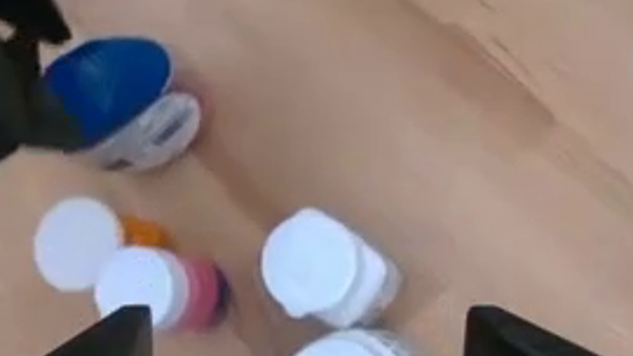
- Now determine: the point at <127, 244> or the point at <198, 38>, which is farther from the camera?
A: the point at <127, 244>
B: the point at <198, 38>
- B
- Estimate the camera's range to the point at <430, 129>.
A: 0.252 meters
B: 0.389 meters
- B
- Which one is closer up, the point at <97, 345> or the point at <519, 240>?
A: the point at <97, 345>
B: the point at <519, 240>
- A
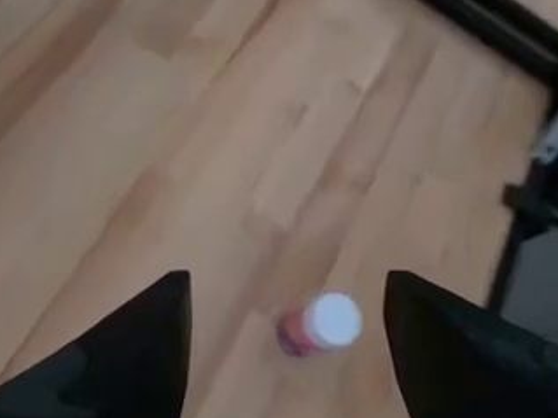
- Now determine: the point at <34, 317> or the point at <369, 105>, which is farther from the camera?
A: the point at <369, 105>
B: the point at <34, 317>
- A
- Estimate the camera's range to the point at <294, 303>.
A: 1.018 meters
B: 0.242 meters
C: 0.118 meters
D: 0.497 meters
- D
